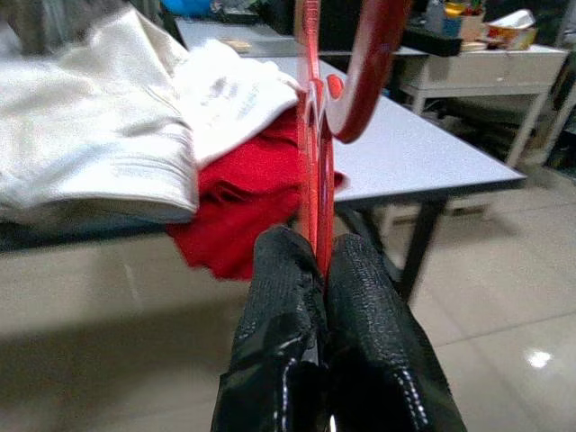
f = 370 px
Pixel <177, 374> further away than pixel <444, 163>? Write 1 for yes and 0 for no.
1

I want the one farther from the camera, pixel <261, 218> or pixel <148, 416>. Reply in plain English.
Pixel <148, 416> is the farther one.

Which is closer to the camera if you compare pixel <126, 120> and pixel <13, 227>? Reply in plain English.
Pixel <13, 227> is closer.

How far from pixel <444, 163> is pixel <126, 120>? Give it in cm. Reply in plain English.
My estimate is 36.0cm.

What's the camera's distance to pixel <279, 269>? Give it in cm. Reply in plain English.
7.0cm or so.

